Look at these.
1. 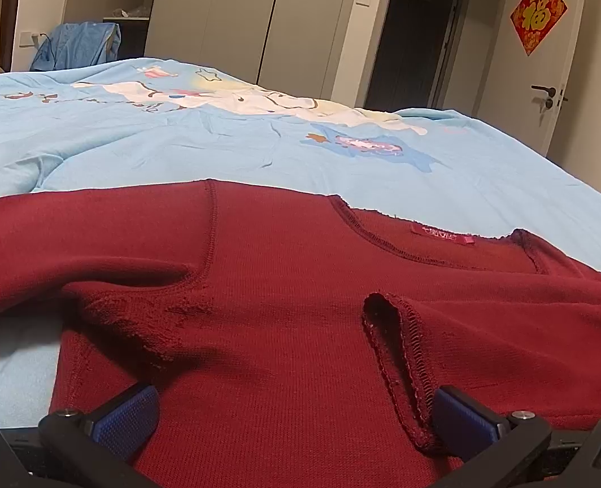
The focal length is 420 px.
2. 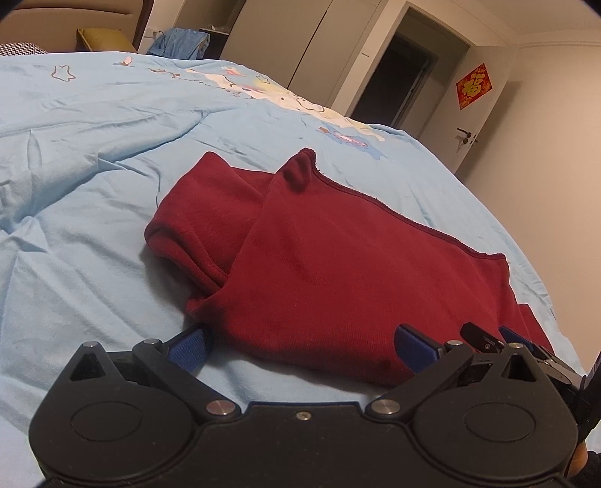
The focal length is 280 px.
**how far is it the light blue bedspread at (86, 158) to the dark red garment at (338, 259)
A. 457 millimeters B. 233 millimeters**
B

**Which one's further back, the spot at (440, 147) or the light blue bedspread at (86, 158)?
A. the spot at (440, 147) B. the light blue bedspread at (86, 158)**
A

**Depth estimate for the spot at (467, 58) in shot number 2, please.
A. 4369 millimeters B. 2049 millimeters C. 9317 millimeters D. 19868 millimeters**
B

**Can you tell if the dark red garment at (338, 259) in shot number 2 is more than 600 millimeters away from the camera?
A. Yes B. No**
B

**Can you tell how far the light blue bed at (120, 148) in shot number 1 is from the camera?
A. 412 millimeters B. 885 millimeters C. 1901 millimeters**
A

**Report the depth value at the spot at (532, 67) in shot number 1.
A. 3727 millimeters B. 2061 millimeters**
B

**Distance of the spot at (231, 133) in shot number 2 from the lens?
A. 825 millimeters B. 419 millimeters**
B

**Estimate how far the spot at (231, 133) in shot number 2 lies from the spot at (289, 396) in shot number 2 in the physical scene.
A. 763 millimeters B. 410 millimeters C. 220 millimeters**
B

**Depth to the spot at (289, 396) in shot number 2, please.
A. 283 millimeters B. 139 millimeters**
B

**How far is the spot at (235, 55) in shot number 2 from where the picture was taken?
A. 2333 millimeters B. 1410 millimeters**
A

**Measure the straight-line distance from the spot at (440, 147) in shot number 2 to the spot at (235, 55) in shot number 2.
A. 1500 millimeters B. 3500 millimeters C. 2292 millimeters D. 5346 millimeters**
C

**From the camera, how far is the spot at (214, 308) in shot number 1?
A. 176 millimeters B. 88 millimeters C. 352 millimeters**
A

